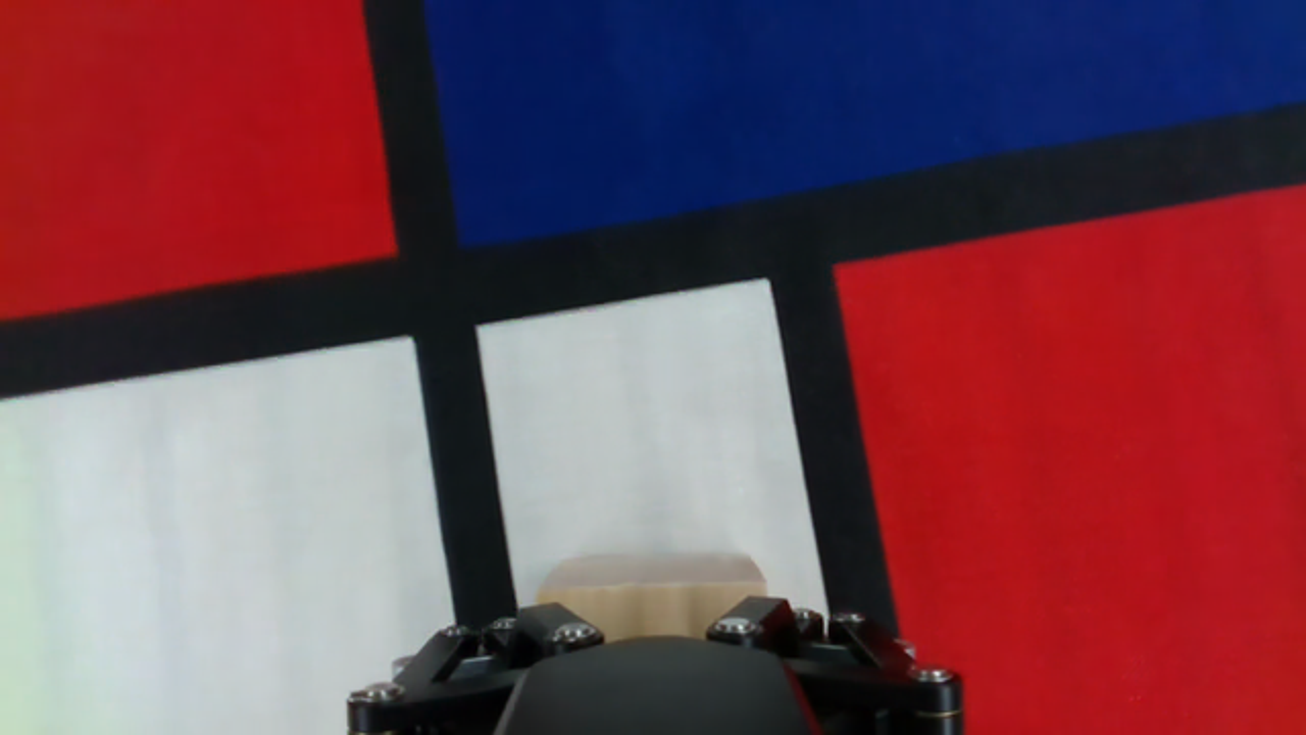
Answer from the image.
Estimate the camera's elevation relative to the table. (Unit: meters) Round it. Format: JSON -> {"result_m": 0.30}
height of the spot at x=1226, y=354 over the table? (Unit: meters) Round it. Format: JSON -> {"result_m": 0.00}
